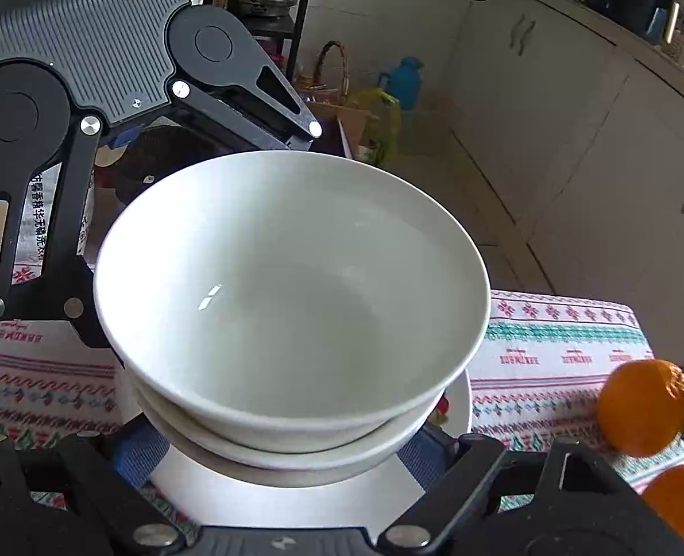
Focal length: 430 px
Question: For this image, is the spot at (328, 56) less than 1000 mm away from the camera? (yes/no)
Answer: no

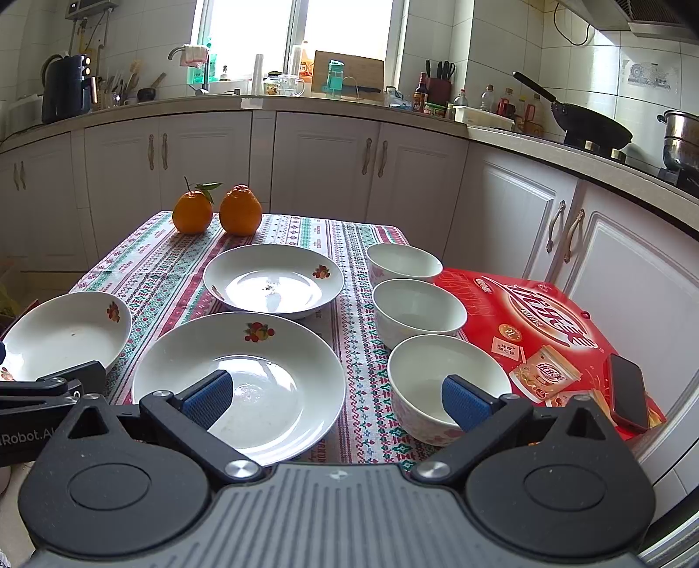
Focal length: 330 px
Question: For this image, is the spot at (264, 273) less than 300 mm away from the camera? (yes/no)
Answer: no

